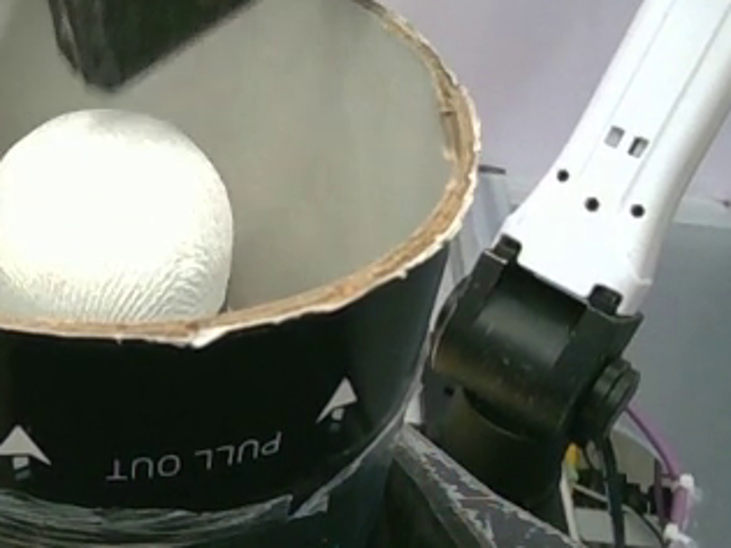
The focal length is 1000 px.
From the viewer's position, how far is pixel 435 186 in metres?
0.095

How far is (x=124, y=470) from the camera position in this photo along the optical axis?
0.073m

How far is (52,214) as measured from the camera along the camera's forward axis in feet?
0.293

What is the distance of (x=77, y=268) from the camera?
89mm

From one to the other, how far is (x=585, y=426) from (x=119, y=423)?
1.365 feet

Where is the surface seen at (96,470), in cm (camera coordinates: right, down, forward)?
(-2.0, 1.5, 7.3)

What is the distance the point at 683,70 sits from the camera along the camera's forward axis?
43.9 centimetres

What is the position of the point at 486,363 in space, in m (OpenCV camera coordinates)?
(0.051, 0.040, 0.464)

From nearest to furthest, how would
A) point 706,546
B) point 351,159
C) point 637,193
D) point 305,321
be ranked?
1. point 305,321
2. point 351,159
3. point 637,193
4. point 706,546

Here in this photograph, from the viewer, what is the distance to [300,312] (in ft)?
0.232

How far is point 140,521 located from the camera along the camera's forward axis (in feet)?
0.253

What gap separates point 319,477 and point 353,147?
0.133 feet

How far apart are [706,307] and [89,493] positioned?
0.679 meters

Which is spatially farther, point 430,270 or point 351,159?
point 351,159

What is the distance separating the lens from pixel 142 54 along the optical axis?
0.081m

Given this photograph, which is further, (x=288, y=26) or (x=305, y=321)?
(x=288, y=26)

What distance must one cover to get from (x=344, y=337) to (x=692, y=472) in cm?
56.0

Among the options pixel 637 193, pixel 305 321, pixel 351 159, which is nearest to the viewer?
pixel 305 321

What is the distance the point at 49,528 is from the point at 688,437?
1.910 feet

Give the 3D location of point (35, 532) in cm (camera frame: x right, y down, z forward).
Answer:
(-2.6, 2.1, 7.7)

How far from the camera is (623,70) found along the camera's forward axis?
451 mm

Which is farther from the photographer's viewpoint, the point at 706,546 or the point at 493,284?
the point at 706,546
